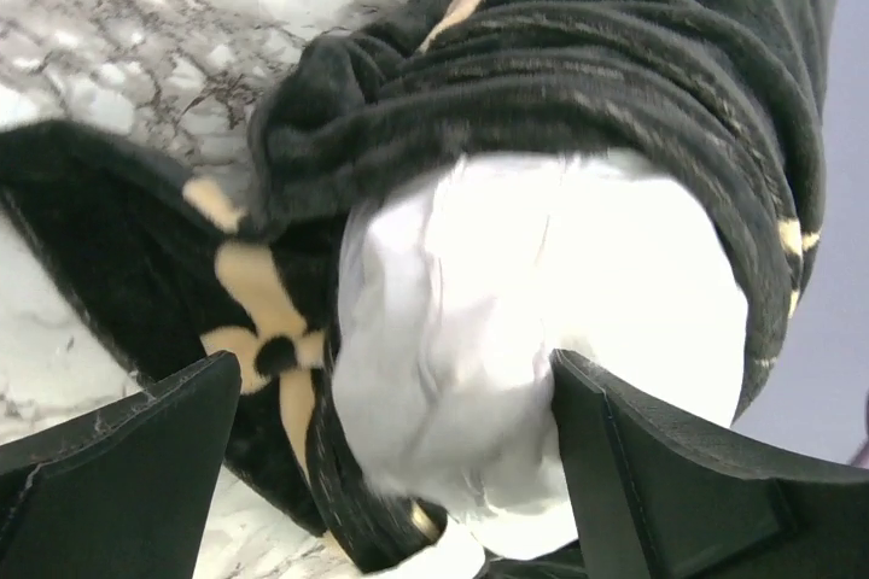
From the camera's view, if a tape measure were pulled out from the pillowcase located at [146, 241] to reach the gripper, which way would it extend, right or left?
right
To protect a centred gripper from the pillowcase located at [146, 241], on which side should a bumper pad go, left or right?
left
